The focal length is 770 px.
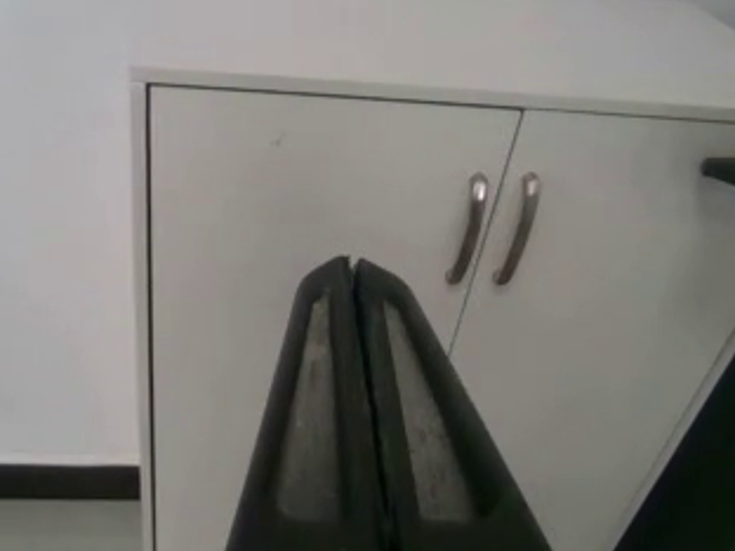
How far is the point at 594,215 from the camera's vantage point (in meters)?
0.578

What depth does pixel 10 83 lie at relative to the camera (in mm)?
718

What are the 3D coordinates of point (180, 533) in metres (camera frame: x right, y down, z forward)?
(-0.177, 0.243, 0.702)

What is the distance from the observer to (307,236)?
0.536 m

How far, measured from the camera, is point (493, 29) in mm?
613

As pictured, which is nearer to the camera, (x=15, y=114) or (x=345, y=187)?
(x=345, y=187)

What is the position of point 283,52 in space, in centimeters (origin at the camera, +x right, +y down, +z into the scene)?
(-5.5, -14.1, 49.7)

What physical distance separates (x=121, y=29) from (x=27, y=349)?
411 millimetres

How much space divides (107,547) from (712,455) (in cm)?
76.1

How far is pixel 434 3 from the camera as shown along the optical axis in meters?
0.655

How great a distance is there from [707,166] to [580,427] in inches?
10.60

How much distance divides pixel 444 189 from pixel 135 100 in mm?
213

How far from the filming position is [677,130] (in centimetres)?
55.1

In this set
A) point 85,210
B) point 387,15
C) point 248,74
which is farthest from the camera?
point 85,210

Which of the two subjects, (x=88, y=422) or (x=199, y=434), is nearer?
(x=199, y=434)

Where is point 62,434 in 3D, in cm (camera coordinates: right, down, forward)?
(-40.5, 21.1, 98.1)

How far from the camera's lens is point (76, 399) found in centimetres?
95.0

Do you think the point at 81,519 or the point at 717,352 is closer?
the point at 717,352

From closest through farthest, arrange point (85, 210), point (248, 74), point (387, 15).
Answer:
1. point (248, 74)
2. point (387, 15)
3. point (85, 210)

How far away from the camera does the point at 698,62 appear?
622 mm

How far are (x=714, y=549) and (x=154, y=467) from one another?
650 millimetres

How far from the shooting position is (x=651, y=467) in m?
0.774

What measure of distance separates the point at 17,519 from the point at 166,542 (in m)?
0.412
